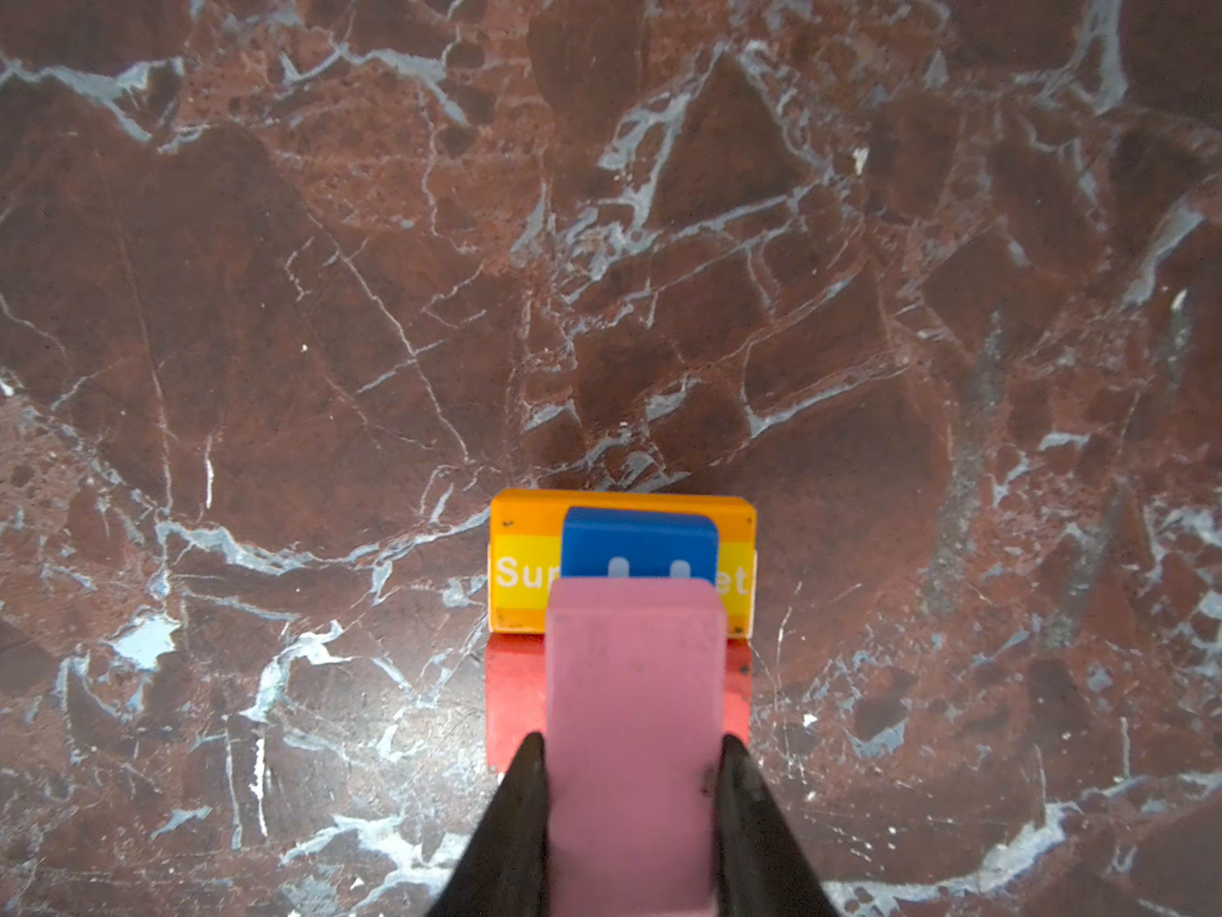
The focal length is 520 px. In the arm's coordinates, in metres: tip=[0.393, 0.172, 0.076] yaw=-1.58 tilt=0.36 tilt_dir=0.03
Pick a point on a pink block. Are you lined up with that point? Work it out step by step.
Pink block: pixel (635, 675)
Spot straight below the gripper: (619, 758)
Offset right in the image ~ 0.003 m
Offset up in the image ~ 0.021 m
Image right, in the arm's axes = (cos(yaw), sin(yaw)) = (cos(-1.58), sin(-1.58)) = (-0.009, -1.000)
Image up, in the arm's axes = (-sin(yaw), cos(yaw)) = (1.000, -0.009)
Move = offset right * image right + offset up * image up = 0.003 * (-0.009, -1.000) + 0.021 * (1.000, -0.009) = (0.021, -0.003) m
New position = tip + move = (0.393, 0.172) + (0.021, -0.003) = (0.414, 0.169) m
Distance to move = sqrt(0.021**2 + (-0.003)**2) = 0.021 m
Lined up (within 0.02 m)? 0.021 >= 0.02, so no
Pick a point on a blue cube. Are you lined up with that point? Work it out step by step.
Blue cube: pixel (637, 539)
Spot straight below the gripper: (619, 758)
Offset right in the image ~ 0.003 m
Offset up in the image ~ 0.036 m
Image right, in the arm's axes = (cos(yaw), sin(yaw)) = (cos(-1.58), sin(-1.58)) = (-0.009, -1.000)
Image up, in the arm's axes = (-sin(yaw), cos(yaw)) = (1.000, -0.009)
Move = offset right * image right + offset up * image up = 0.003 * (-0.009, -1.000) + 0.036 * (1.000, -0.009) = (0.036, -0.003) m
New position = tip + move = (0.393, 0.172) + (0.036, -0.003) = (0.429, 0.169) m
Distance to move = sqrt(0.036**2 + (-0.003)**2) = 0.036 m
Lined up (within 0.02 m)? 0.036 >= 0.02, so no
